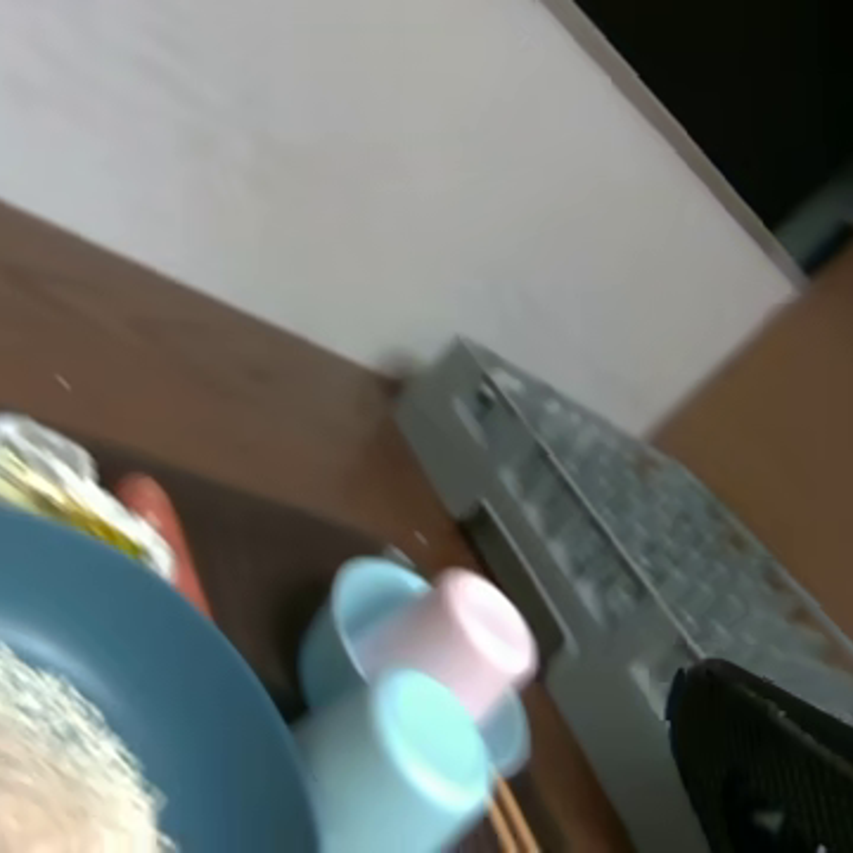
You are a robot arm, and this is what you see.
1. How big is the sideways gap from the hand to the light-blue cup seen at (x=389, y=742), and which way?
26 millimetres to the right
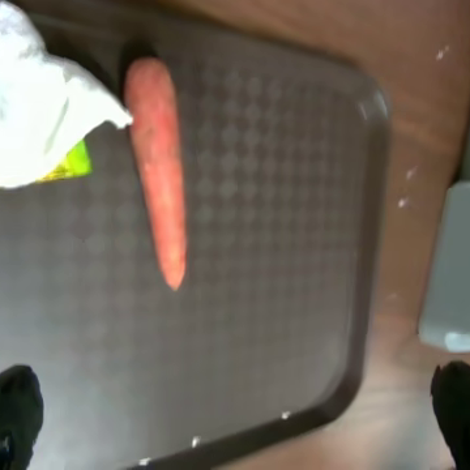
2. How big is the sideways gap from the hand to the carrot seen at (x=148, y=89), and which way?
45 millimetres to the left
